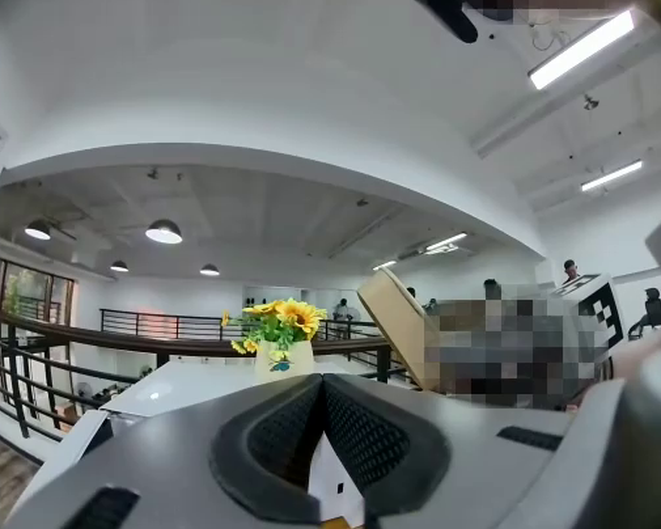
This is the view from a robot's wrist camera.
### Need depth of the container near (393, 324) from the camera. Answer in a sentence.
The depth of the container near (393, 324) is 0.7 feet.

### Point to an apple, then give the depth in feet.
I can't tell, because I don't see any apple.

### Straight-line distance, the spot at (375, 130) to the spot at (503, 214)? Answer in a sentence.
The real-world distance between the spot at (375, 130) and the spot at (503, 214) is approximately 7.3 feet.

### I'd like the distance from the camera to the spot at (504, 229). Answer in a sentence.
From where the picture was taken, the spot at (504, 229) is about 7.2 feet away.

